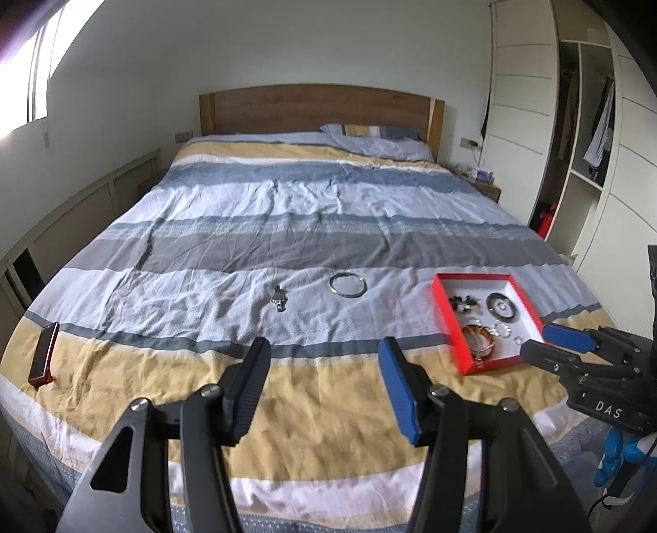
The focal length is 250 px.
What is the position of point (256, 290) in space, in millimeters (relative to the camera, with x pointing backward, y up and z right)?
(-447, -25, -125)

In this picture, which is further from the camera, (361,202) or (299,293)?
(361,202)

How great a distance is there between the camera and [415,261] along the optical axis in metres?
0.54

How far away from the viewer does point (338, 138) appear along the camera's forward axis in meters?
1.46

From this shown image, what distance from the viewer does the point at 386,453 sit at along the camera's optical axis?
0.23 metres

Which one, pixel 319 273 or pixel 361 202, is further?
pixel 361 202

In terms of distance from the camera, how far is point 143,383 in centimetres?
27.5

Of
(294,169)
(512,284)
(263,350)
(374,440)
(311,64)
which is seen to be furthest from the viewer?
(311,64)

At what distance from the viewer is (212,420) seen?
0.211ft

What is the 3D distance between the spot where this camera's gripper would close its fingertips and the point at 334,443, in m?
0.19

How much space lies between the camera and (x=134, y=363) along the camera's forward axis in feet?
0.96

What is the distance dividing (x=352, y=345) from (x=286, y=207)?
0.51 m

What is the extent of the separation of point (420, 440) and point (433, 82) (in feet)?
7.32

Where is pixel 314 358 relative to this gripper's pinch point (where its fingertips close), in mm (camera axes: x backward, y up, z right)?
(-214, -81, -15)

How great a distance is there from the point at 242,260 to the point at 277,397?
31.8cm

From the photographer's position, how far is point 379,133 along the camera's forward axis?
5.110 feet

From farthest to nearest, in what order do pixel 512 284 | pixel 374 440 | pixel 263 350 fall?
pixel 512 284
pixel 374 440
pixel 263 350

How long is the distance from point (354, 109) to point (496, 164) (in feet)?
4.08

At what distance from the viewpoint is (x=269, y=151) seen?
1.30m

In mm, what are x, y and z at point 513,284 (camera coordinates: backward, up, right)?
(-444, -18, 415)

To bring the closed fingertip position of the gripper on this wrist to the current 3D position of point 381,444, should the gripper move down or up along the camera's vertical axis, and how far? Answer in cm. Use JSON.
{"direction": "down", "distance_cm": 16.3}

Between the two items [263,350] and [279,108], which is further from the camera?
[279,108]

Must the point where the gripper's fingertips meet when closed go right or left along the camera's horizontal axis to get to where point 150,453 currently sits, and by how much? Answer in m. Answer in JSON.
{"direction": "left", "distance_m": 0.052}

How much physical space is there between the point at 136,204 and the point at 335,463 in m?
1.05

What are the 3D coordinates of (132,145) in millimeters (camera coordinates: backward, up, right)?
(-1241, 951, -1399)

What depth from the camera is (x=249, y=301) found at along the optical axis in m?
0.42

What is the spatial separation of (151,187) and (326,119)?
54.55 inches
